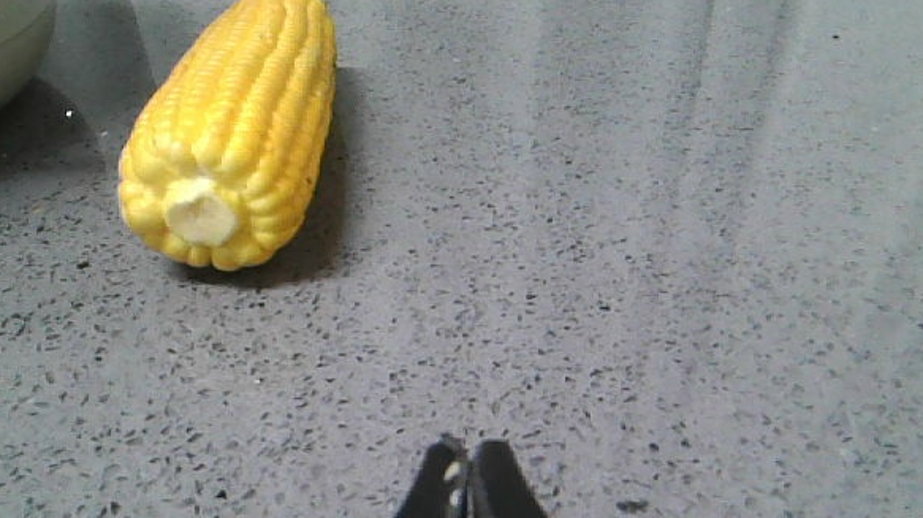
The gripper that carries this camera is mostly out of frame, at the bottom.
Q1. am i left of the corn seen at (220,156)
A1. no

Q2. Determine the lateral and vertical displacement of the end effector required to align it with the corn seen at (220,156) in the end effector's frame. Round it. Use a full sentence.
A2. The in-plane displacement from the gripper axis to the corn seen at (220,156) amounts to 6 centimetres to the left and 3 centimetres up.

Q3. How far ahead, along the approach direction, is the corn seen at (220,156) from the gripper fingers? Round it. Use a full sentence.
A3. Along the tool axis, the corn seen at (220,156) sits beyond the tool tip by 10 centimetres.

